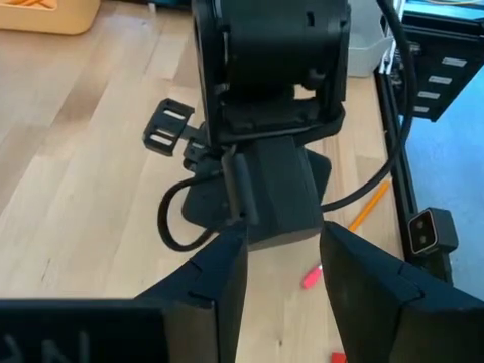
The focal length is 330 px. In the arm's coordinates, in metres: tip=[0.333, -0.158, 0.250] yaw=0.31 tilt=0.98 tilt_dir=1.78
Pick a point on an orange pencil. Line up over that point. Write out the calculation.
Orange pencil: pixel (313, 276)
Spot straight below the gripper: (229, 356)
Gap right in the image ~ 0.088 m
Gap up in the image ~ 0.079 m
Image right, in the arm's axes = (cos(yaw), sin(yaw)) = (cos(0.31), sin(0.31)) = (0.952, 0.305)
Image up, in the arm's axes = (-sin(yaw), cos(yaw)) = (-0.305, 0.952)
Move = gap right * image right + gap up * image up = 0.088 * (0.952, 0.305) + 0.079 * (-0.305, 0.952) = (0.060, 0.102) m
New position = tip + move = (0.333, -0.158) + (0.060, 0.102) = (0.393, -0.056) m
Length of the move = sqrt(0.060**2 + 0.102**2) = 0.118 m
Lined up before moving (within 0.02 m)? 0.118 >= 0.02, so no
